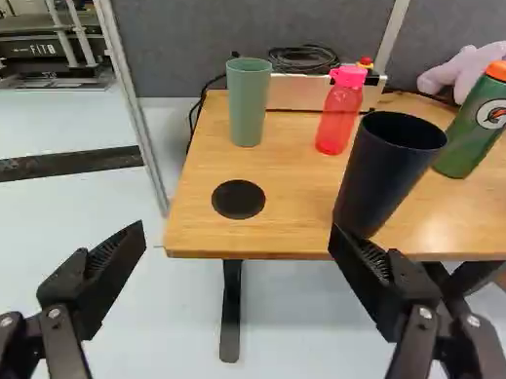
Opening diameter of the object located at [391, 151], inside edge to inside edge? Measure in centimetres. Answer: 8.3 cm
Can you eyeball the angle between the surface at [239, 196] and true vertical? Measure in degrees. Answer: 89°
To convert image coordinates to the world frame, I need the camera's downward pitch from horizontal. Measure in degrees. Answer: 45°
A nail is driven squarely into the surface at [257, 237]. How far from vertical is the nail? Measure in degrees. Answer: 0°
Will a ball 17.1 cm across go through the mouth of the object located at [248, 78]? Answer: nope
